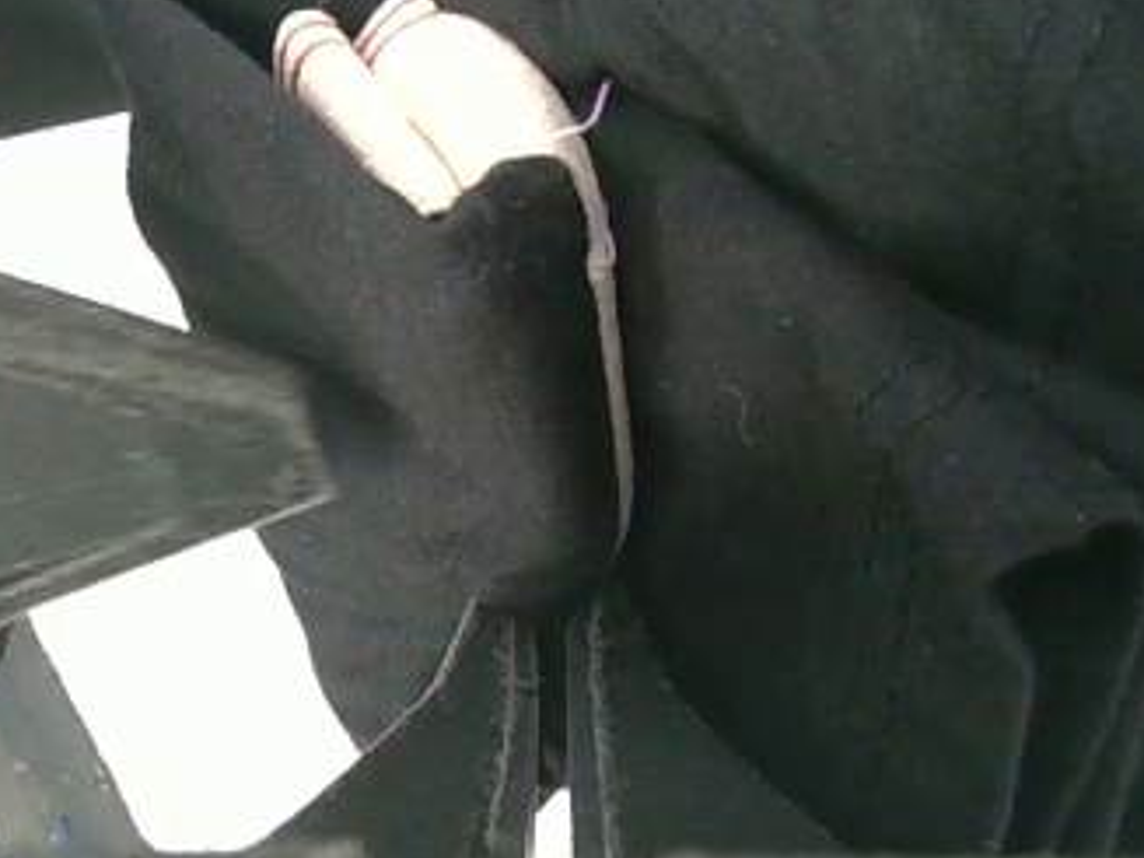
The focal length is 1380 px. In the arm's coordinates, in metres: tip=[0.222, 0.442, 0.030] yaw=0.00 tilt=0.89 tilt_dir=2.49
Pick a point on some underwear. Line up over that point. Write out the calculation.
Underwear: pixel (1030, 246)
Spot straight below the gripper: (645, 571)
Error right in the picture ≈ 0.050 m
Error up in the picture ≈ 0.050 m
Picture right, in the arm's axes = (cos(yaw), sin(yaw)) = (cos(0.00), sin(0.00)) = (1.000, 0.000)
Picture up, in the arm's axes = (-sin(yaw), cos(yaw)) = (0.000, 1.000)
Move = error right × picture right + error up × picture up = 0.050 × (1.000, 0.000) + 0.050 × (0.000, 1.000) = (0.050, 0.050) m
New position = tip + move = (0.222, 0.442) + (0.050, 0.050) = (0.272, 0.492) m
Length of the move = √(0.050² + 0.050²) = 0.071 m
Lined up to begin with (within 0.02 m)? 0.071 ≥ 0.02, so no
